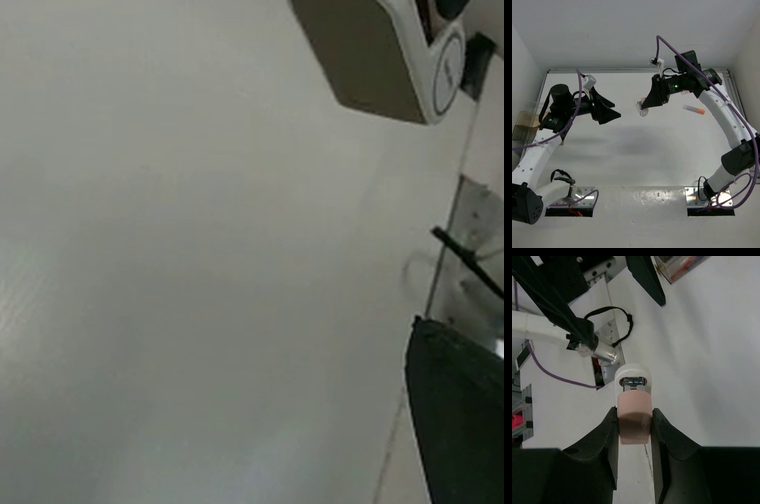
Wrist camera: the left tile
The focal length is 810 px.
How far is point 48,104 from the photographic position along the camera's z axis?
546mm

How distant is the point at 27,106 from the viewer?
53.6cm

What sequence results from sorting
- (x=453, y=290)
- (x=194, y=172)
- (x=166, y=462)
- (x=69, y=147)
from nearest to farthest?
(x=166, y=462) < (x=69, y=147) < (x=194, y=172) < (x=453, y=290)

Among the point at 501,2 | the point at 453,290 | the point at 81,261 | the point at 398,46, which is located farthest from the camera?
the point at 501,2

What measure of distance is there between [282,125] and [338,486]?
0.286 meters

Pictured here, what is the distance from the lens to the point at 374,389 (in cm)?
56.5

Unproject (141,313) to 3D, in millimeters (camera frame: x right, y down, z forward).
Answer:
(-69, 38, 504)

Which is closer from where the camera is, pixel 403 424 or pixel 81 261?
pixel 81 261

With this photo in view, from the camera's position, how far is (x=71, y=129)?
0.545 metres

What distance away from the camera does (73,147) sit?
0.538 m

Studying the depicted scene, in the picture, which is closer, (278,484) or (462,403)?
(462,403)

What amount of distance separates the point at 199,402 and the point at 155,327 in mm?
53

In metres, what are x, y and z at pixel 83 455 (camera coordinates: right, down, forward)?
(-0.092, 0.111, 0.442)

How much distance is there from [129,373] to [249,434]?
8.4cm

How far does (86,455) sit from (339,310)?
22.0 centimetres

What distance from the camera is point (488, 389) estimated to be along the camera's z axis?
10.7 centimetres

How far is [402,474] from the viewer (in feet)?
1.762

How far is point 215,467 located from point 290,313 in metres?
0.129

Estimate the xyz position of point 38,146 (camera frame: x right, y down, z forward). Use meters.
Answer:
(-0.141, -0.070, 0.526)

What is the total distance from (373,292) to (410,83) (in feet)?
1.413

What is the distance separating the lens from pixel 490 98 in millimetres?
812

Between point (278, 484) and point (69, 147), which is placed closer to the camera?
point (278, 484)

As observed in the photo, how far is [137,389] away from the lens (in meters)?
0.477
